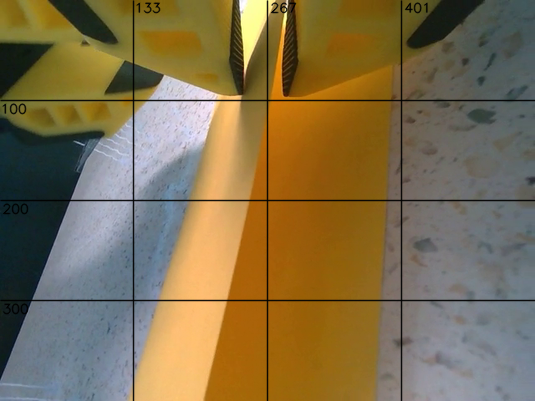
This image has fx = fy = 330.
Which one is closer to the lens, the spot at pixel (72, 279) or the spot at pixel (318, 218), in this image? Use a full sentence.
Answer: In the depth comparison of the spot at pixel (72, 279) and the spot at pixel (318, 218), the closer one is the spot at pixel (318, 218).
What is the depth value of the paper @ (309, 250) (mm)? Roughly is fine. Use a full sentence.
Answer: The depth of the paper @ (309, 250) is 65 mm.
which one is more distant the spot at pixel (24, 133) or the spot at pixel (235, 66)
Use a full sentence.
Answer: Of the pair the spot at pixel (24, 133) and the spot at pixel (235, 66), the one farther out is the spot at pixel (24, 133).
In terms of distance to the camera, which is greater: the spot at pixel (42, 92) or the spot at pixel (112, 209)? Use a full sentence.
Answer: From the camera's viewpoint, the farther of the spot at pixel (42, 92) and the spot at pixel (112, 209) is the spot at pixel (112, 209).
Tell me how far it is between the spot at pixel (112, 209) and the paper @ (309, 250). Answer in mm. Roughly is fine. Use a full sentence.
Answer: The actual distance between the spot at pixel (112, 209) and the paper @ (309, 250) is close to 248 mm.
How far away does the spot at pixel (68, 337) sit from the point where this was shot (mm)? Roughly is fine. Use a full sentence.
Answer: The distance between the lens and the spot at pixel (68, 337) is 234 mm.
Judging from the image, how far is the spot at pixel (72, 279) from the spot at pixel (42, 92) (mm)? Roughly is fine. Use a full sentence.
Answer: The Euclidean distance from the spot at pixel (72, 279) to the spot at pixel (42, 92) measures 223 mm.
